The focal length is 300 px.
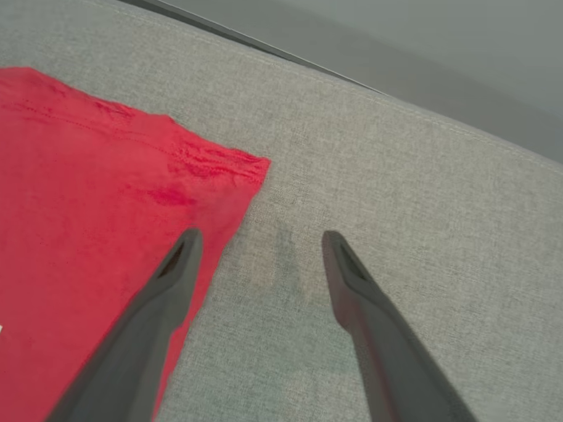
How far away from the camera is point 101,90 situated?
18.1cm

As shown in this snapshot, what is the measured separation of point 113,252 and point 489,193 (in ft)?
0.838

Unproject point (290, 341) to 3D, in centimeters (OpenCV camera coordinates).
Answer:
(0.5, 8.0, 18.6)

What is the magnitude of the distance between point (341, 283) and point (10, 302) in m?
0.188

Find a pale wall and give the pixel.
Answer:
[411,38]

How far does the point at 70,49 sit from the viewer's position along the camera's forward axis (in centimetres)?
18.2

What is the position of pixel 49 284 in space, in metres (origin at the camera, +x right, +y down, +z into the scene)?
(-0.134, 0.043, 0.160)

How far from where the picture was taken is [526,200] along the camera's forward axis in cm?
23.4

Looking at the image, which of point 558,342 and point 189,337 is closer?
point 189,337

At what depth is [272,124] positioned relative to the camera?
20.3 cm

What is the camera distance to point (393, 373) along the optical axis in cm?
6.4

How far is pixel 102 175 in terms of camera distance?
0.561 ft

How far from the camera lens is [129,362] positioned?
0.059m

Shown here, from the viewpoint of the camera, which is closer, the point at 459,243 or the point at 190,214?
the point at 190,214

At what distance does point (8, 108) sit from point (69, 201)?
2.85 inches

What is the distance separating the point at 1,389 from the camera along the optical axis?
5.89 inches

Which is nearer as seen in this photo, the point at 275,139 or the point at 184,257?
the point at 184,257

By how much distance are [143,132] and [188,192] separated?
0.157 ft
